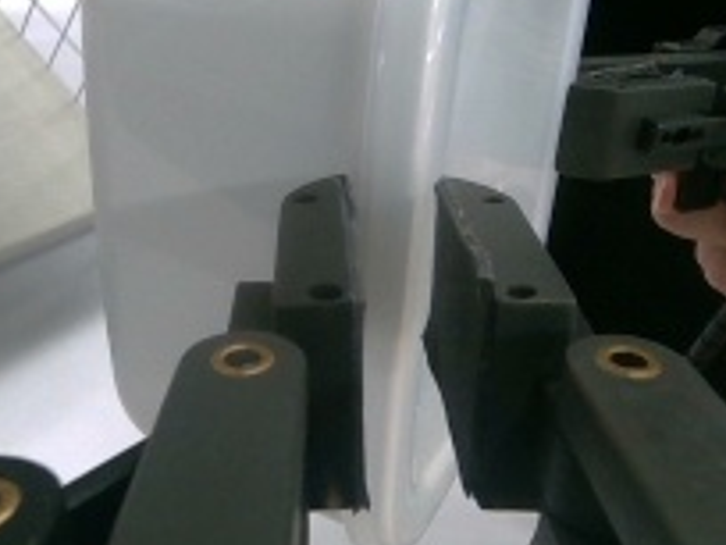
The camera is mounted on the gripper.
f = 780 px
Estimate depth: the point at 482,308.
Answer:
I'd estimate 8.4 cm.
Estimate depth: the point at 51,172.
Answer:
I'd estimate 39.4 cm.
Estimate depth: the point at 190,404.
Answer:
I'd estimate 6.9 cm.
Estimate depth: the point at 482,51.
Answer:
I'd estimate 18.9 cm.
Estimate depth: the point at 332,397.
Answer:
I'd estimate 8.4 cm.
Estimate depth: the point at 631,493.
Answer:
I'd estimate 6.1 cm.
